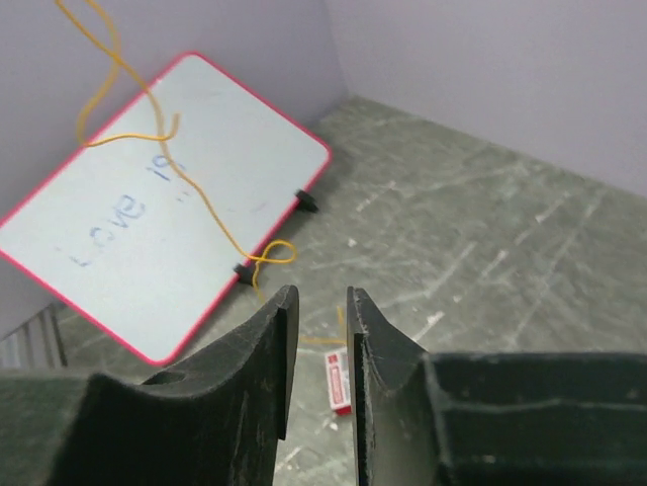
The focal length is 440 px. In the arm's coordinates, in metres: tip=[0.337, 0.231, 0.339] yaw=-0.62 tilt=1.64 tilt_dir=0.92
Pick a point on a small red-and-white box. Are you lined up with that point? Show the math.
Small red-and-white box: at (336, 358)
Going straight down, the gripper lands: below the picture
Offset right in the picture ≈ -0.097 m
Offset up in the picture ≈ 0.165 m
Picture right, in the arm's axes = (cos(yaw), sin(yaw)) = (cos(-0.62), sin(-0.62)) = (0.814, -0.581)
Picture up, in the arm's axes = (-sin(yaw), cos(yaw)) = (0.581, 0.814)
Move = offset right × picture right + offset up × picture up = -0.097 × (0.814, -0.581) + 0.165 × (0.581, 0.814) = (0.017, 0.191) m
New position = tip + move = (0.337, 0.231) + (0.017, 0.191) = (0.354, 0.422) m
Distance to move = √(0.017² + 0.191²) = 0.192 m
Lined up (within 0.02 m)? 0.192 ≥ 0.02, so no
